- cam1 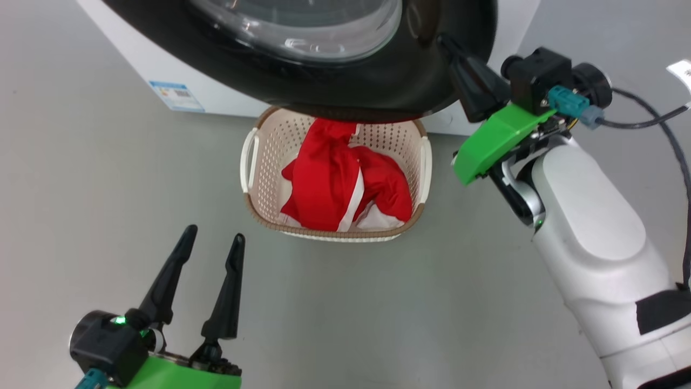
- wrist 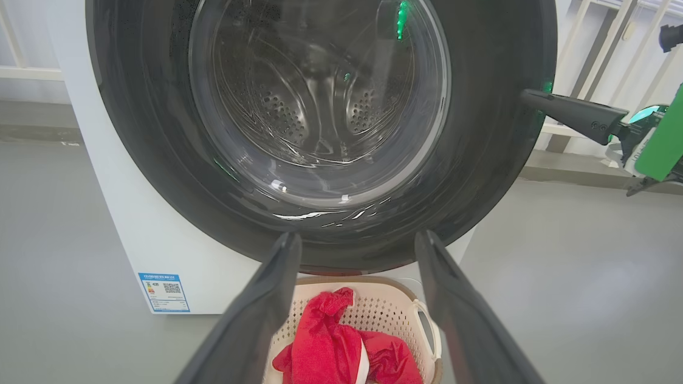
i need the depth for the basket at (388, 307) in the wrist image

57.9 centimetres

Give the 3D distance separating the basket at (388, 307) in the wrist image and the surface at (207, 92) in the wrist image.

48.7 centimetres

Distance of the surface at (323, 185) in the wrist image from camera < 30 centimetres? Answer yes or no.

no

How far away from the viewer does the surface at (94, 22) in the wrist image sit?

32.5 centimetres

